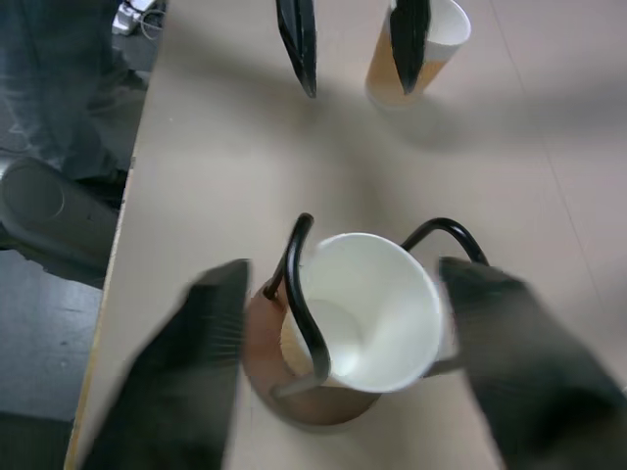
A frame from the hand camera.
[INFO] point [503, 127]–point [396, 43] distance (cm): 25.9
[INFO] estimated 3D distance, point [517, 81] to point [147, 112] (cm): 41.1
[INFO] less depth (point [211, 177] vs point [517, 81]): point [211, 177]
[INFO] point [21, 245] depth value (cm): 37.3
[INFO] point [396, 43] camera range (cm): 19.9
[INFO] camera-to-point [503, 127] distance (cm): 40.3
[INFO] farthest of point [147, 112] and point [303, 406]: point [147, 112]
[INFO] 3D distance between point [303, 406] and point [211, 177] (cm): 17.2
